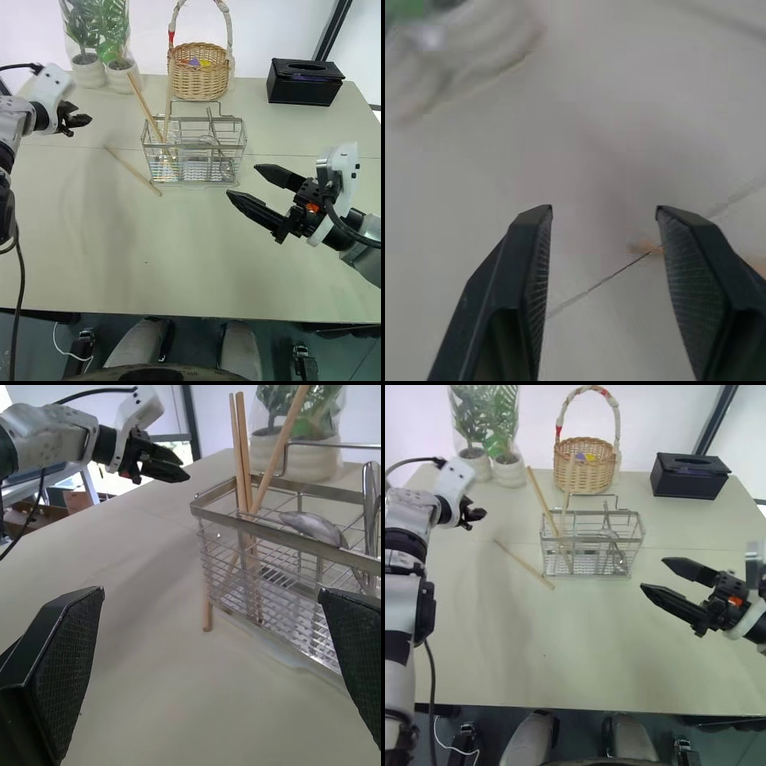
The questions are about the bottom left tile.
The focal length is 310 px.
Give me the depth of the spoon near column 311, row 528. Report lengths in cm. Answer in JSON.
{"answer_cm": 21.8}
Length of the straight line joining point column 47, row 710 and the spoon near column 311, row 528, in cm? Answer in JSON.
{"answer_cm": 20.1}
Taking depth into account, what's the distance between point column 128, row 564 and point column 376, row 652, in cm? Answer in JSON.
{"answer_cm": 44.7}
how far away is point column 72, row 450 from the camera in this shot
Report lengths in cm. Answer in JSON.
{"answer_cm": 35.5}
Work out how far point column 116, row 586 is from point column 218, row 652. Report lengths in cm. Answer in JSON.
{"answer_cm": 19.7}
Which is the more faraway one, point column 47, row 710 or point column 218, row 652? Answer in JSON.
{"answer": "point column 218, row 652"}
Checking: how far is point column 376, row 652 from my camera right now, in cm? Answer in JSON.
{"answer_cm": 7.7}
Checking: how far is point column 116, row 586 from my camera right now, in cm? Answer in JSON.
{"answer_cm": 45.1}
